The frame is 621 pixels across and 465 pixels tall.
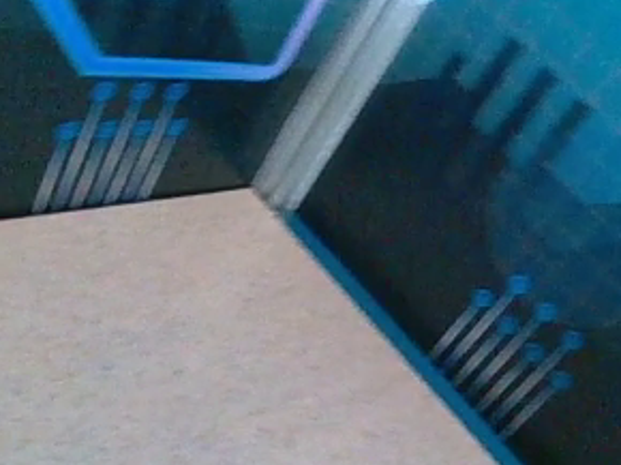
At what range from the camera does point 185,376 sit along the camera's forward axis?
26.54 inches

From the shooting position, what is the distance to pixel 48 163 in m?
0.70

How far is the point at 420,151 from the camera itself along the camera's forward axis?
0.83 m

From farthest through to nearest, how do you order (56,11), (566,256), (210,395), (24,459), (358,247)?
1. (358,247)
2. (566,256)
3. (210,395)
4. (56,11)
5. (24,459)

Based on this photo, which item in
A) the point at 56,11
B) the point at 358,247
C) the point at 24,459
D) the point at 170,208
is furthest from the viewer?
the point at 358,247

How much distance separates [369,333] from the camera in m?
0.83

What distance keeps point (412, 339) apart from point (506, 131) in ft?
0.79

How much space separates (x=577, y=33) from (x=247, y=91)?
30.5 centimetres

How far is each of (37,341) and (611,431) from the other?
0.50 metres

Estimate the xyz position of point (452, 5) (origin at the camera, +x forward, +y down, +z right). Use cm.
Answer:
(78.8, -21.2, 13.4)

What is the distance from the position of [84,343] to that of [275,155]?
0.33 metres

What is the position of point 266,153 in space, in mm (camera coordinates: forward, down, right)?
(905, -82, -44)

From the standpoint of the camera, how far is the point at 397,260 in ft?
2.86

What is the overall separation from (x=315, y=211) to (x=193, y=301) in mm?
230

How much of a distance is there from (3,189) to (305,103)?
31.2cm

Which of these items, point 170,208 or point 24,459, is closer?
point 24,459

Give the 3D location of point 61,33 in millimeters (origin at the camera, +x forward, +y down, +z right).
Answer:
(619, -137, -171)

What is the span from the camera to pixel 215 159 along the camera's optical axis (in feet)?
2.80

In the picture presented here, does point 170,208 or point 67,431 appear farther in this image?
point 170,208

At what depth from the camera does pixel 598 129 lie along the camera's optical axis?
714 mm

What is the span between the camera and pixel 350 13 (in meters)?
0.82

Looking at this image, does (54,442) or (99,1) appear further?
(99,1)

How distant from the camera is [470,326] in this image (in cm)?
82.4
